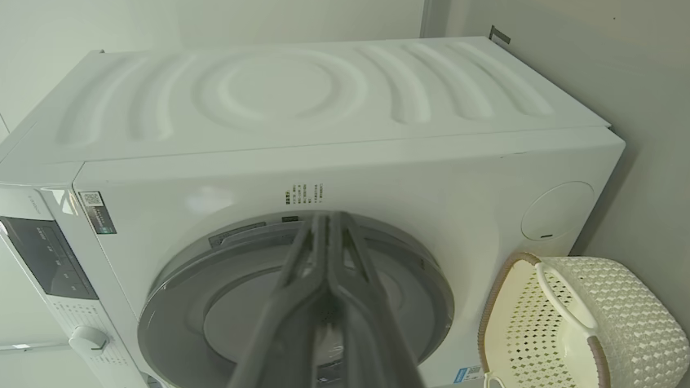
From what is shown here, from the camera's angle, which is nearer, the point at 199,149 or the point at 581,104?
the point at 199,149

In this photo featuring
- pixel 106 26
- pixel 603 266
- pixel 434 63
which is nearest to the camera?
pixel 603 266

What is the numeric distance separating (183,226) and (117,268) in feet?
0.391

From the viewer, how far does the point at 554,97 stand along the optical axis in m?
0.624

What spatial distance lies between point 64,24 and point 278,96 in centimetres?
69.6

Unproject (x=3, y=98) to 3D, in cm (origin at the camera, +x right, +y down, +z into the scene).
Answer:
(-87.4, -24.4, 97.0)

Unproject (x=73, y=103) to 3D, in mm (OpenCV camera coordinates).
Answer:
(-368, -122, 523)

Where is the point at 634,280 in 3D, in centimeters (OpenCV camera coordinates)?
(38.5, 11.5, 54.6)

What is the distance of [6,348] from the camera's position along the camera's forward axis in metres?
1.441

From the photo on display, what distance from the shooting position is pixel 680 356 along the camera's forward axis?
1.557ft

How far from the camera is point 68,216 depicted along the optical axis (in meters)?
0.452

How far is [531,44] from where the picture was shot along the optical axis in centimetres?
74.5

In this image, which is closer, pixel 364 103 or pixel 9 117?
pixel 364 103

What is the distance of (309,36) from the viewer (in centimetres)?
99.6

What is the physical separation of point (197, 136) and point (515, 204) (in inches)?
16.54

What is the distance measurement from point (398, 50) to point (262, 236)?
450 mm

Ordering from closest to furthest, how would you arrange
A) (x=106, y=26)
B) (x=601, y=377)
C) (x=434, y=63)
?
(x=601, y=377) → (x=434, y=63) → (x=106, y=26)

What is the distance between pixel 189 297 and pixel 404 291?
0.947ft

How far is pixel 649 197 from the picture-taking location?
52.6 cm

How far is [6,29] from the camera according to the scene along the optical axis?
34.50 inches

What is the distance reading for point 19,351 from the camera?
143.6 centimetres

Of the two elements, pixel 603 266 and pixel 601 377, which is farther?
pixel 603 266

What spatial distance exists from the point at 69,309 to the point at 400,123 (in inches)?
20.74
